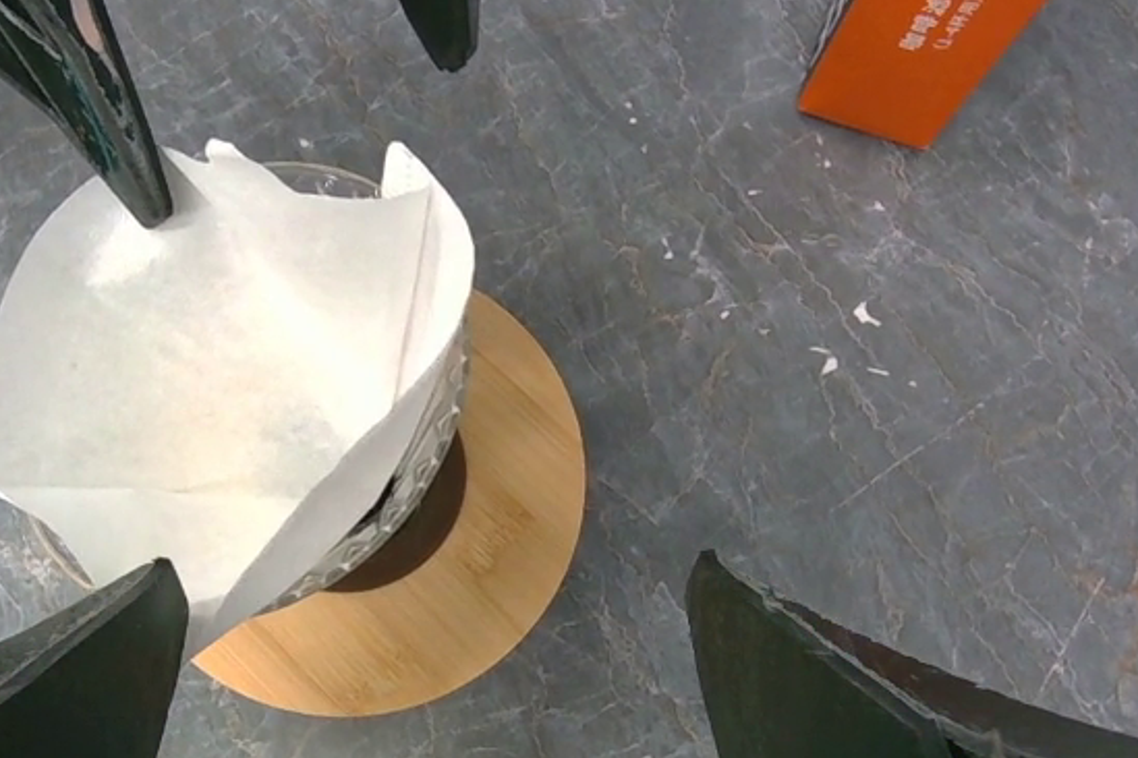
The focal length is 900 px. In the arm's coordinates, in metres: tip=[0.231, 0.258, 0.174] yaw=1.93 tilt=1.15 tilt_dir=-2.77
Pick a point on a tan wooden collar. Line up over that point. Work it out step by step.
Tan wooden collar: pixel (481, 560)
Where the gripper would land: (443, 624)
Offset right in the image ≈ 0.009 m
Offset up in the image ≈ 0.016 m
Image right, in the arm's axes = (cos(yaw), sin(yaw)) = (cos(1.93), sin(1.93)) = (-0.352, 0.936)
Image up, in the arm's axes = (-sin(yaw), cos(yaw)) = (-0.936, -0.352)
Move = offset right × image right + offset up × image up = 0.009 × (-0.352, 0.936) + 0.016 × (-0.936, -0.352) = (-0.018, 0.003) m
Goal = tip + move = (0.231, 0.258) + (-0.018, 0.003) = (0.213, 0.261) m
Length of the move = √((-0.018)² + 0.003²) = 0.018 m
Already lined up (within 0.02 m)? 0.018 < 0.02, so yes
